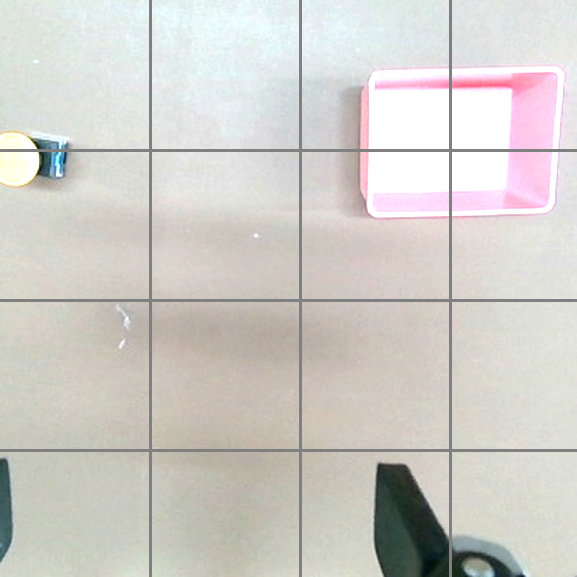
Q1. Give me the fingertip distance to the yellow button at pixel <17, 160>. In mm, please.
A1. 362 mm

